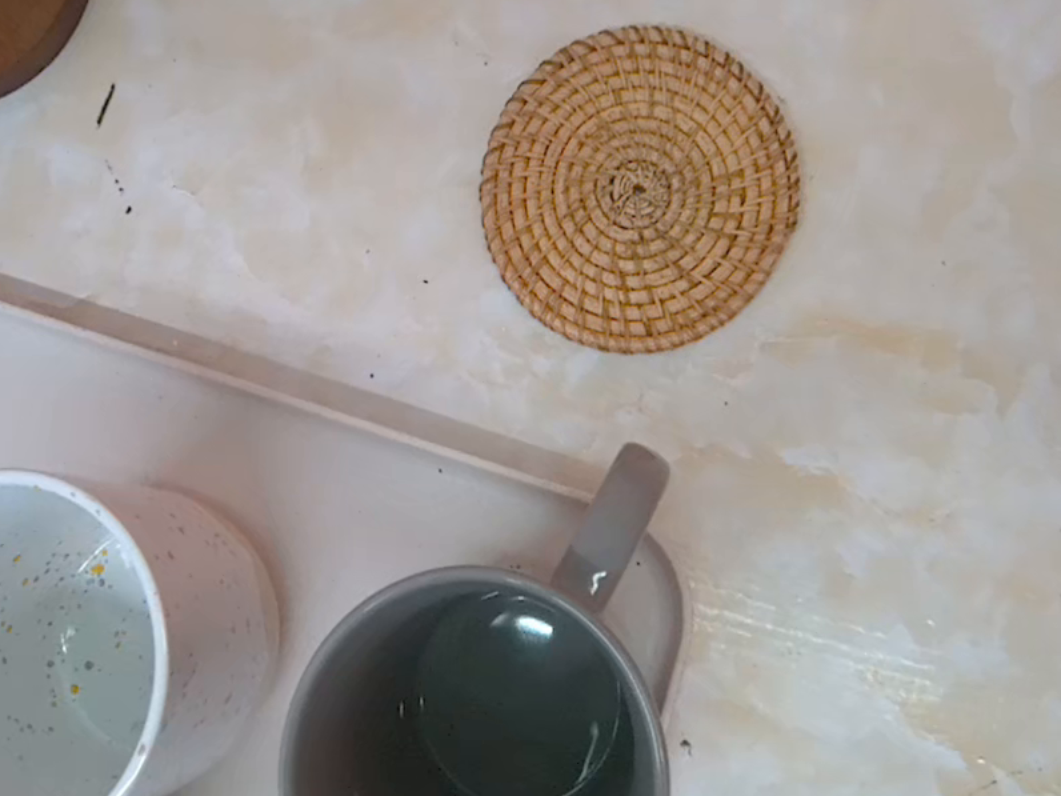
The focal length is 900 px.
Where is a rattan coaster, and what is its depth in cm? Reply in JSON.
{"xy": [645, 164], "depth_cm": 30.8}
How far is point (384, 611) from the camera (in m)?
0.19
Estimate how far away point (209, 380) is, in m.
0.31
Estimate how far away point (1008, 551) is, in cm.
28.5
